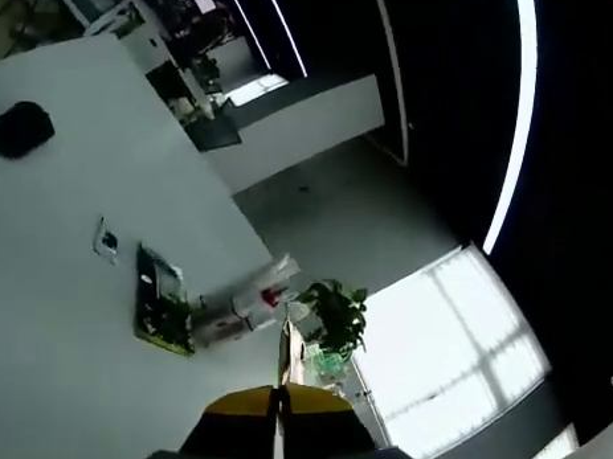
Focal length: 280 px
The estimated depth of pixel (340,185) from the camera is 3.654 meters.
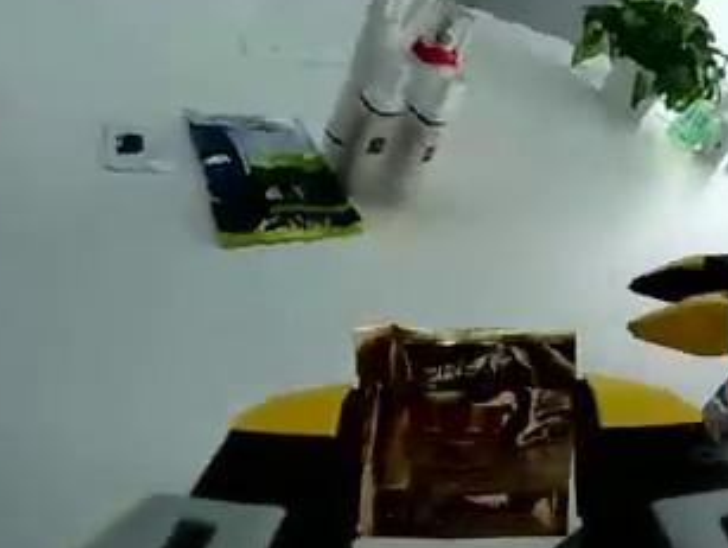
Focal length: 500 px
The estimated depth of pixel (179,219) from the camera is 0.330 meters.
